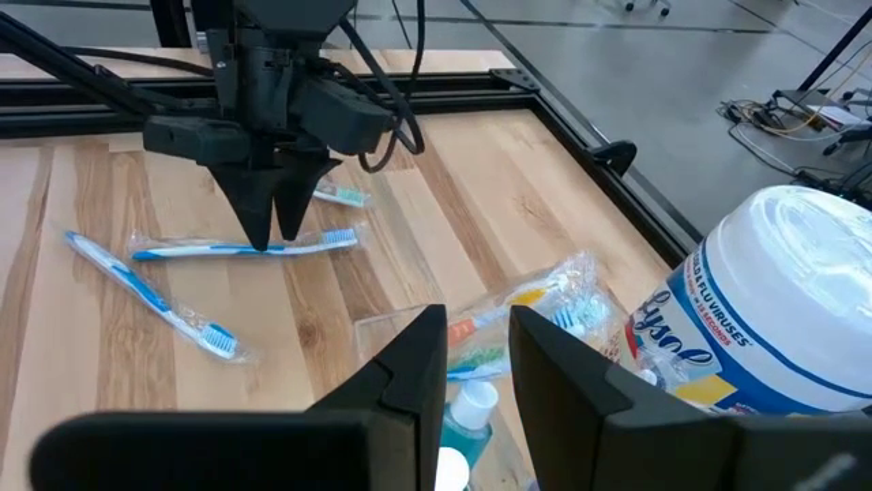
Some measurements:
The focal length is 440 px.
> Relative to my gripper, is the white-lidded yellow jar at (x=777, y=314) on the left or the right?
Right.
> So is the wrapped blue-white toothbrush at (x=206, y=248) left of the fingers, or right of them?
Left.
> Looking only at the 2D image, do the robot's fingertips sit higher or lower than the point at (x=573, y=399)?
Higher.
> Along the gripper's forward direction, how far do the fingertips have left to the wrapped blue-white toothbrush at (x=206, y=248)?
25.9 centimeters.
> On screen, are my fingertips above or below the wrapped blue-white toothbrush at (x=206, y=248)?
Below.
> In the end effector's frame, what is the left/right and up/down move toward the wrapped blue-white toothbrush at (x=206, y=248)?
20.9 centimeters left / 7.9 centimeters down.
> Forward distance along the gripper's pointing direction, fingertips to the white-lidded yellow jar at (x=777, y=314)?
7.8 centimeters.
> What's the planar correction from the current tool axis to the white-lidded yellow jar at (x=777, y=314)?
14.2 centimeters right / 4.1 centimeters down.
